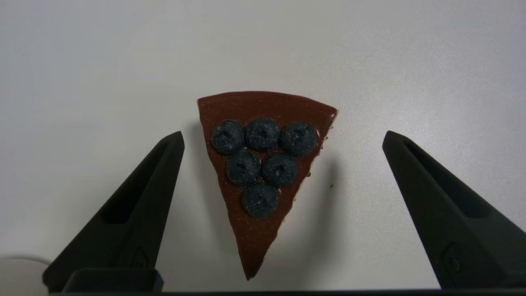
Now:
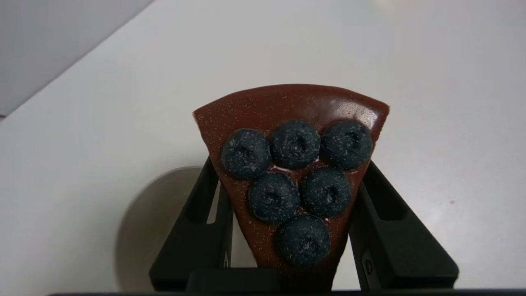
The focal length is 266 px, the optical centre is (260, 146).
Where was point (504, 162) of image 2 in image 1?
[390, 110]
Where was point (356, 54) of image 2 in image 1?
[181, 16]
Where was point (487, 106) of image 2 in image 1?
[356, 39]
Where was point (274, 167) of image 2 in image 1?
moved
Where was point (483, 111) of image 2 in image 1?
[353, 47]
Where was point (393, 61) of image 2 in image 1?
[230, 12]
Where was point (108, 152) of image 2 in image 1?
out of view
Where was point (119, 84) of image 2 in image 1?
out of view
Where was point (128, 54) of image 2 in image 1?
out of view
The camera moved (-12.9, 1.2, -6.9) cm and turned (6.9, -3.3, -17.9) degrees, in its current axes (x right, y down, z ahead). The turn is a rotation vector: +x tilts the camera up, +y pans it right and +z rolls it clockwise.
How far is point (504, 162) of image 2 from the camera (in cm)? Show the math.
Match in image 1: (390, 110)
Lens distortion: small
Corrected for the turn = (390, 110) rotated by (-6.9, 3.3, 17.9) degrees = (409, 186)
Disparity in x = 409 − 504 = -95 px
Pixels from centre = 409 − 260 = 149 px
Depth = (focal length × move right − pixels from centre × move ahead) ÷ disparity = (266 × (-12.9) − 149 × (-6.9)) ÷ (-95) = (-3431.4 − (-1028.1)) ÷ (-95) = -2403.3 ÷ (-95) = 25.3 cm
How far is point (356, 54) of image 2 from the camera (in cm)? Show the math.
Match in image 1: (181, 16)
Lens distortion: small
Corrected for the turn = (181, 16) rotated by (-6.9, 3.3, 17.9) degrees = (237, 40)
Disparity in x = 237 − 356 = -119 px
Pixels from centre = 237 − 260 = -23 px
Depth = (focal length × move right − pixels from centre × move ahead) ÷ disparity = (266 × (-12.9) − (-23) × (-6.9)) ÷ (-119) = (-3431.4 − 158.7) ÷ (-119) = -3590.1 ÷ (-119) = 30.2 cm
